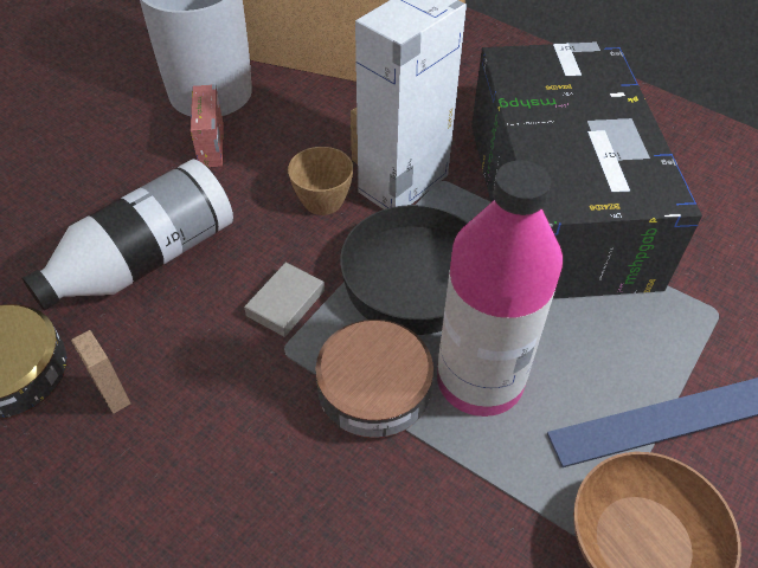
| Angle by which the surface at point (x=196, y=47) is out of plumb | 1 degree |
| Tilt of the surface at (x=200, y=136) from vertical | 0 degrees |
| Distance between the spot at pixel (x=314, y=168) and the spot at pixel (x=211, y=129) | 10.0 cm |
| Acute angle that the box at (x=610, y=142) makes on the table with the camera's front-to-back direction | 6 degrees |
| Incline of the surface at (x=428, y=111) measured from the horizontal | 90 degrees |
